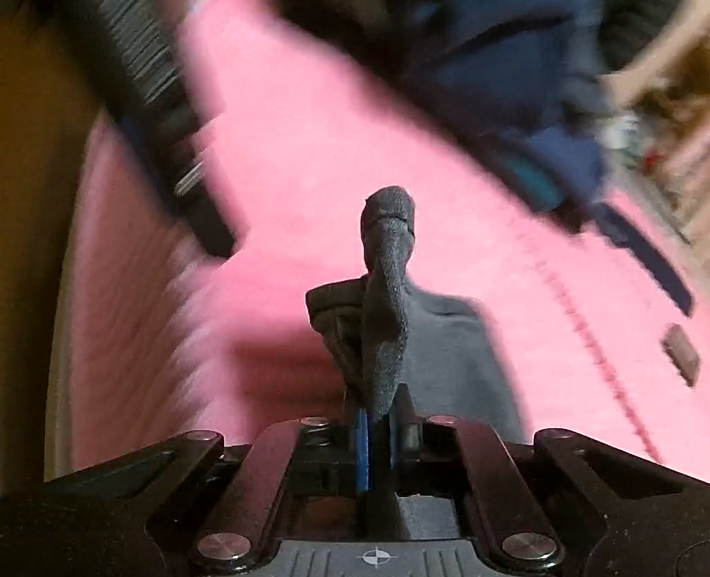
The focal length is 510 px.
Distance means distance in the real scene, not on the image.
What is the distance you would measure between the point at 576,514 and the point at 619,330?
0.456 m

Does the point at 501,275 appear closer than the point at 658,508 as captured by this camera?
No

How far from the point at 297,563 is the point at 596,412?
0.331 m

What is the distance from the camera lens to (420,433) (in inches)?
3.90

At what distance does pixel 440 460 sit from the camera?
92 millimetres

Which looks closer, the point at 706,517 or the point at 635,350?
the point at 706,517

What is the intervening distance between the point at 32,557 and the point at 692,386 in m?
0.631

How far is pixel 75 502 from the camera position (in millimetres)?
62

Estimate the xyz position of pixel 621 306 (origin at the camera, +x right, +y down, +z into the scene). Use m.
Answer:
(0.284, 0.022, 0.505)

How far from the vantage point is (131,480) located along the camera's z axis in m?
0.072

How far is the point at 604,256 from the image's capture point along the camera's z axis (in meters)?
0.584

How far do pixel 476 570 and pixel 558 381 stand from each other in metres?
0.300

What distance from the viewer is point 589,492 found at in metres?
0.065

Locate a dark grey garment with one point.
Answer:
(388, 318)

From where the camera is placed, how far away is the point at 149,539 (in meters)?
0.058

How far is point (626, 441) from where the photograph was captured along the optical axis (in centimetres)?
33.1

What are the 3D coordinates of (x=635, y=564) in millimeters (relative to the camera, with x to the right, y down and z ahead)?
(34, 34, 51)

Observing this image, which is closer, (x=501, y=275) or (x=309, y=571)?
(x=309, y=571)
